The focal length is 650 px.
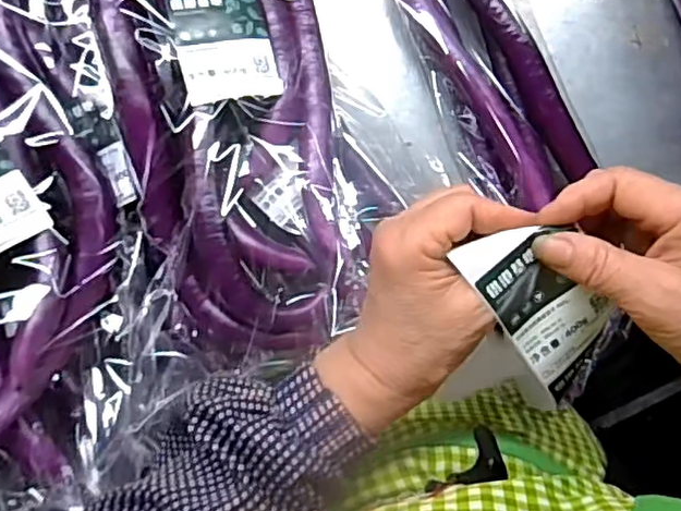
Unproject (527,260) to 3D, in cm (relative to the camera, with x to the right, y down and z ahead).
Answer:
(9.5, 0.3, 31.7)

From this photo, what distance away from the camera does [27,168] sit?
44.5cm

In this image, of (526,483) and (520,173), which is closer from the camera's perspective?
(526,483)

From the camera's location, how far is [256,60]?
0.437 m

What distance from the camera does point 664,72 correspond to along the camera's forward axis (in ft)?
1.665

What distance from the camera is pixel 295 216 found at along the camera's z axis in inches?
18.31

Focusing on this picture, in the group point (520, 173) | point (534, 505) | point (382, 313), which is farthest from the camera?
point (520, 173)

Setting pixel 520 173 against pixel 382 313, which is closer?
pixel 382 313

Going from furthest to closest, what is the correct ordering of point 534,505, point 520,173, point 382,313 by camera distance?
point 520,173 → point 382,313 → point 534,505

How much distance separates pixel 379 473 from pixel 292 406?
3.07 inches

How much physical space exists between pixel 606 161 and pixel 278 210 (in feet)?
0.881

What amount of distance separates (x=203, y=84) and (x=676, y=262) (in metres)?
0.305

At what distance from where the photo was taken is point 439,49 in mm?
463

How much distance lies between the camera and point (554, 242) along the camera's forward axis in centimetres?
30.9

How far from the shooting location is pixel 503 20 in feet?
1.488

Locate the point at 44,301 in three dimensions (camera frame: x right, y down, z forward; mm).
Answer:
(-172, 23, 436)

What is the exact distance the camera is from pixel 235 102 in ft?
1.409

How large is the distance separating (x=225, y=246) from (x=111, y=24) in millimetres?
169

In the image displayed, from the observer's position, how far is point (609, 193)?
29.7 cm

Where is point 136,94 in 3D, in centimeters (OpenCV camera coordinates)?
(-13.0, -10.9, 44.7)

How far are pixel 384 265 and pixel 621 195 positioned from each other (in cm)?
12.0

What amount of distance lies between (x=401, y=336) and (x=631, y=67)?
1.153 feet
